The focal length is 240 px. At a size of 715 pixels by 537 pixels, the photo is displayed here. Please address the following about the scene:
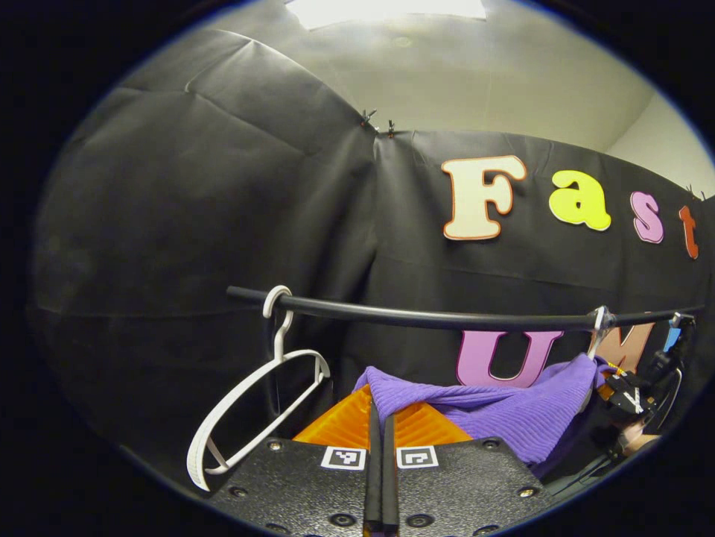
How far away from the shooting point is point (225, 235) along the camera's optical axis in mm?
332

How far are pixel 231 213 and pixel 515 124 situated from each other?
1034mm

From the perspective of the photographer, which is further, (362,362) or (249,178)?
(362,362)

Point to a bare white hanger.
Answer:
(257, 403)

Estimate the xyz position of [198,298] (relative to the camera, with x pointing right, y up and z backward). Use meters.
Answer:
(-0.234, -0.047, -0.289)

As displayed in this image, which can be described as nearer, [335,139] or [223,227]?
[223,227]

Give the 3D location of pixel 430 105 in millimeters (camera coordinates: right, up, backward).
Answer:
(277, 772, -734)

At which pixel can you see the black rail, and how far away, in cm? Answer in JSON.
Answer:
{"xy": [427, 317], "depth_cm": 19.1}

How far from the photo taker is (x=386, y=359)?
649mm

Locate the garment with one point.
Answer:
(494, 411)

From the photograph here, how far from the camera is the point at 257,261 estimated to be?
0.392 m

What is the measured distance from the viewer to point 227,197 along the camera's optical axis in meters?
0.328

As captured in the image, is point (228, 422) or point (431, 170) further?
point (431, 170)

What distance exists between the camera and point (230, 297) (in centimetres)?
24.3

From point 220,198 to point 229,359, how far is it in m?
0.293

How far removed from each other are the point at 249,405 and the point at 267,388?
8.49 inches

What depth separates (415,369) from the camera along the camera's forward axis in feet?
1.991

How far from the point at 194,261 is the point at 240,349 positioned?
0.593ft

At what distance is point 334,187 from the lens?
0.582m

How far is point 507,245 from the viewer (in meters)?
0.545

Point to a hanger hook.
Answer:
[599,324]
